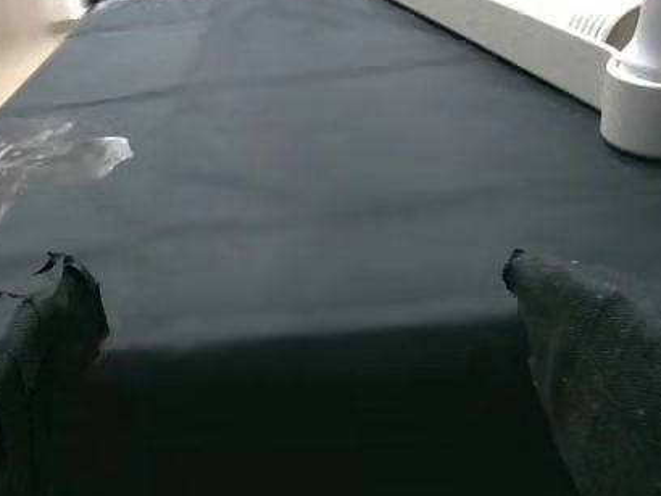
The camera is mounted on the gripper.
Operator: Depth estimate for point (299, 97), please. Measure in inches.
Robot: It's 16.3 in away.
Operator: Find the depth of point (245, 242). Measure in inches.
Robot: Close to 10.8 in.
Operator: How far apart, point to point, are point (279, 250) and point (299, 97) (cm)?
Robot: I get 17.4 cm.
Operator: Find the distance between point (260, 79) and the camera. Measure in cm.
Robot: Roughly 44.7 cm from the viewpoint.
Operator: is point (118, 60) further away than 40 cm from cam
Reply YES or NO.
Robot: YES
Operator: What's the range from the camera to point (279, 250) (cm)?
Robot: That's 26.9 cm.
